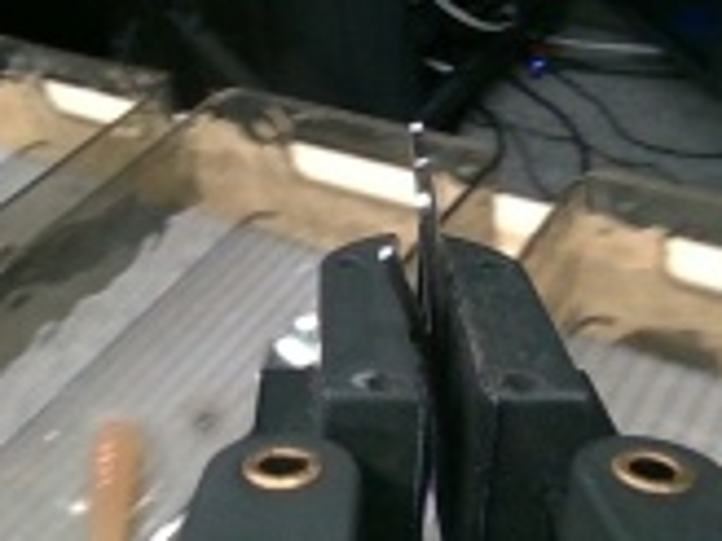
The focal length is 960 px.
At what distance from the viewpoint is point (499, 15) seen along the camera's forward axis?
1688 mm

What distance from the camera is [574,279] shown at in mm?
400

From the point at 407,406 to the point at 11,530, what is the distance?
0.346 m

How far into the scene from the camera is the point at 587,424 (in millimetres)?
76

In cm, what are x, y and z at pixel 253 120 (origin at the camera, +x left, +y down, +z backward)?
(5.3, -7.3, -46.4)

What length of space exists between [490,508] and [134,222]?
387 millimetres

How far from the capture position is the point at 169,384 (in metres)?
0.423

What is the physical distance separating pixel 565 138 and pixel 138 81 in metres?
1.248

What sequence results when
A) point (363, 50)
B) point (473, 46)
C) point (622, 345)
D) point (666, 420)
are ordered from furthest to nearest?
point (473, 46) → point (363, 50) → point (622, 345) → point (666, 420)

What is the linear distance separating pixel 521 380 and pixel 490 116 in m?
1.689

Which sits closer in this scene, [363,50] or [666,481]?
[666,481]

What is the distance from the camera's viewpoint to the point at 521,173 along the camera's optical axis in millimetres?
1597

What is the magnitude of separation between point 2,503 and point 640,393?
260 millimetres

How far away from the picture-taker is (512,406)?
7.4cm

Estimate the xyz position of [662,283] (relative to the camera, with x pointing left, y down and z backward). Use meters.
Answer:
(-0.120, 0.005, -0.388)

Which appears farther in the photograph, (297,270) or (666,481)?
(297,270)

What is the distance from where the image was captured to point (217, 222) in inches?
19.39

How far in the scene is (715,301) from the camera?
0.380 meters

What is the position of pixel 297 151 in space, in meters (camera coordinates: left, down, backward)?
(0.032, -0.058, -0.464)

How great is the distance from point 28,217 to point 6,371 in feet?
0.230

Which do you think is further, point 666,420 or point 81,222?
point 81,222

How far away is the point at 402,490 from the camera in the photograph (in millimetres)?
76

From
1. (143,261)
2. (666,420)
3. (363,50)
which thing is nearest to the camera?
(666,420)
